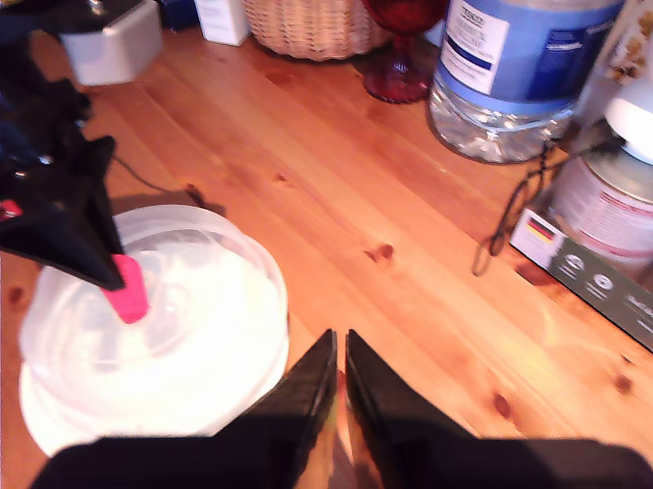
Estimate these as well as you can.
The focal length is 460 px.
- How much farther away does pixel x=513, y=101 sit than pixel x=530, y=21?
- Approximately 6.2 cm.
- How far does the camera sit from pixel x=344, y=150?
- Approximately 53.7 cm.
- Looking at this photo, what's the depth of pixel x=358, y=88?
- Approximately 61.2 cm.
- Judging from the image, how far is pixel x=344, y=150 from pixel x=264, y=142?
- Approximately 9.4 cm.
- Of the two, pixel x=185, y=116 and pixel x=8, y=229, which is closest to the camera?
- Pixel x=8, y=229.
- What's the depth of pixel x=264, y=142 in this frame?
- Approximately 54.6 cm.
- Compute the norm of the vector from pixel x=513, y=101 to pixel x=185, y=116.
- Approximately 37.8 cm.
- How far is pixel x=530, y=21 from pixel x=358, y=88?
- Approximately 26.0 cm.
